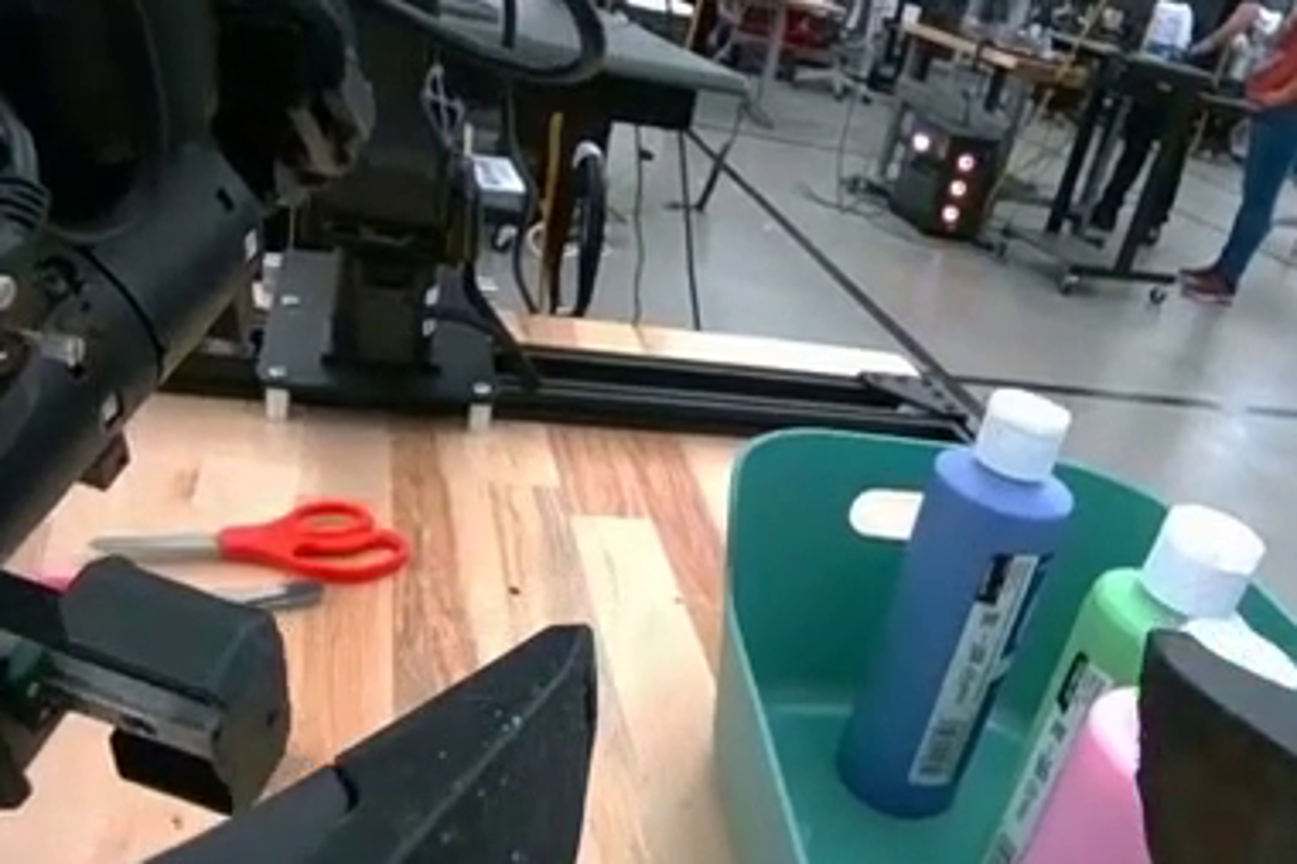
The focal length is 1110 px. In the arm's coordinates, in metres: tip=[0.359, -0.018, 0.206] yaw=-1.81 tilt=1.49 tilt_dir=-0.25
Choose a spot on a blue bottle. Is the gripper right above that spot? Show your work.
Blue bottle: at (998, 500)
Where the gripper would land: below the picture
Offset right in the picture ≈ 0.087 m
Offset up in the picture ≈ 0.236 m
Picture right, in the arm's axes = (cos(yaw), sin(yaw)) = (cos(-1.81), sin(-1.81)) = (-0.237, -0.972)
Picture up, in the arm's axes = (-sin(yaw), cos(yaw)) = (0.972, -0.237)
Move = offset right · picture right + offset up · picture up = 0.087 · (-0.237, -0.972) + 0.236 · (0.972, -0.237) = (0.209, -0.140) m
Target = tip + move = (0.359, -0.018) + (0.209, -0.140) = (0.568, -0.158) m
Length of the move = √(0.209² + (-0.140)²) = 0.252 m
Lined up (within 0.02 m)? 0.252 ≥ 0.02, so no
